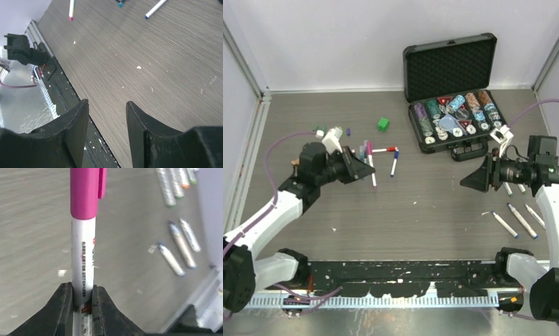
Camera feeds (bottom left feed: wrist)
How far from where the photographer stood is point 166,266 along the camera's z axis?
1.915 ft

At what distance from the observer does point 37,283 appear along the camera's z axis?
0.323m

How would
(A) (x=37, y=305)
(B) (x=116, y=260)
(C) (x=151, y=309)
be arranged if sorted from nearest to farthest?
(A) (x=37, y=305) → (B) (x=116, y=260) → (C) (x=151, y=309)

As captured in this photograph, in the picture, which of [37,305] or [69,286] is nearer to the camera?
[69,286]

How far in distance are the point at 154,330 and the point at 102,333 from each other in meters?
0.471

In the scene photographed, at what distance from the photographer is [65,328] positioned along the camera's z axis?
3.98 inches

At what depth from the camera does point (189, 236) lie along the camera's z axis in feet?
2.213

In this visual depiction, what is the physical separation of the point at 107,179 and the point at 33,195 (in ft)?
0.496

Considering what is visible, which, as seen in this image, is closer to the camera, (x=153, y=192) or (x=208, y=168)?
(x=153, y=192)

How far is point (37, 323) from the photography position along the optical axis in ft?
0.292

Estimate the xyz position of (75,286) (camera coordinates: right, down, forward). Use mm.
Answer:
(-18, 16, 138)

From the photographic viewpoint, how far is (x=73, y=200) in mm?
115

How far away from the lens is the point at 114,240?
0.446 meters

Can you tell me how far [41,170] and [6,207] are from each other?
0.069m

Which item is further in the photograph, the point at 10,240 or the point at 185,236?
the point at 185,236

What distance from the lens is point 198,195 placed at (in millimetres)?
748

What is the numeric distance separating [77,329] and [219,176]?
2.248ft

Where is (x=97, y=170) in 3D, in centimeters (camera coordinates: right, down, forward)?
(-0.6, -3.1, 11.0)

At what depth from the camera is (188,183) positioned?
696mm

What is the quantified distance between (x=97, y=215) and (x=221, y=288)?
0.554 meters

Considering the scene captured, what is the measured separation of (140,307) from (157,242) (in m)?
0.134

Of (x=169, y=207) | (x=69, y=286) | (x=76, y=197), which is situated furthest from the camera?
(x=169, y=207)

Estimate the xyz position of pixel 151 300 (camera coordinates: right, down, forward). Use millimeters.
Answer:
(70, 87, 528)
